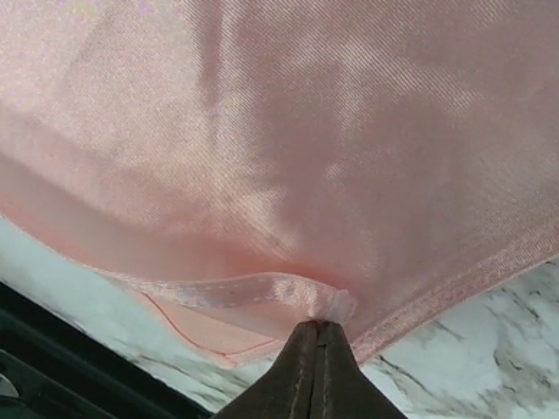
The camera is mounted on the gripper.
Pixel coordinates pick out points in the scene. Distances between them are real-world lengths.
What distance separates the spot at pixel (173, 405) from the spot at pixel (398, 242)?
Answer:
17.0 centimeters.
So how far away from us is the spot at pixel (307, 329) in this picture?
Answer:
13.7 centimeters.
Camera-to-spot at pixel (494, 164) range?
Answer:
11.9 centimeters.
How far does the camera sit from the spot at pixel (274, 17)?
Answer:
11.7 centimeters.
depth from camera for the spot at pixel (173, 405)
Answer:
26.5 centimeters.
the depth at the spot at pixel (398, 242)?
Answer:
14.1 centimeters.
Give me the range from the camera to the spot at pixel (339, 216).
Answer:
14.2 centimeters.
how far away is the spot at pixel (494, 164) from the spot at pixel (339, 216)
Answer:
4.0 centimeters.
